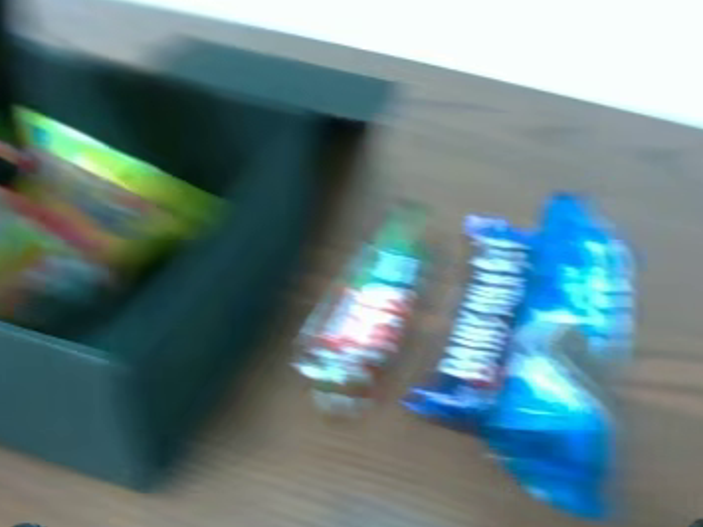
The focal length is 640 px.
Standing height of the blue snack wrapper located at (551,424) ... 0.047 meters
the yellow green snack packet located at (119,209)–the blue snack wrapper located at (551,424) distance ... 0.239 meters
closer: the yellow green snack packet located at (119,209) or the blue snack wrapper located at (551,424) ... The blue snack wrapper
